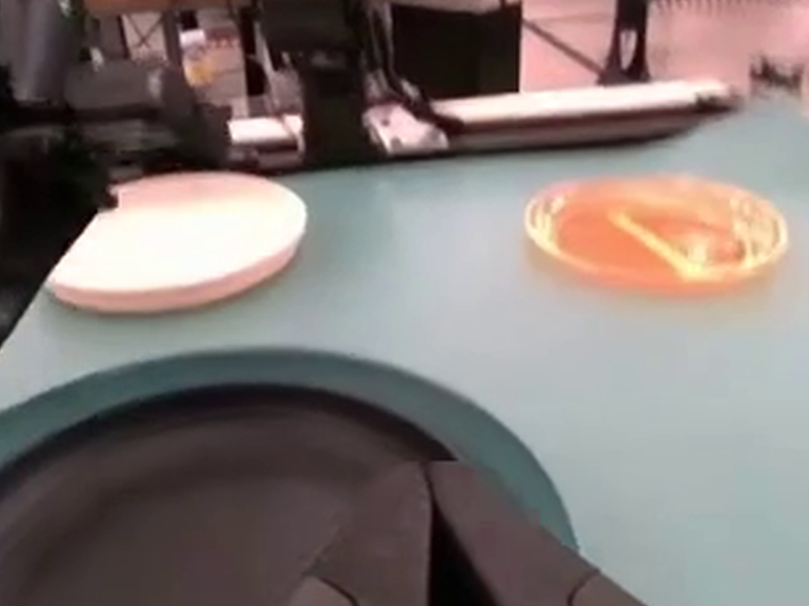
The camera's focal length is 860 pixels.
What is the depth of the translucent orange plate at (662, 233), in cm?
52.0
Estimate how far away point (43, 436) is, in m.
0.339
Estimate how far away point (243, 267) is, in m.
0.519
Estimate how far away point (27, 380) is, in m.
0.452
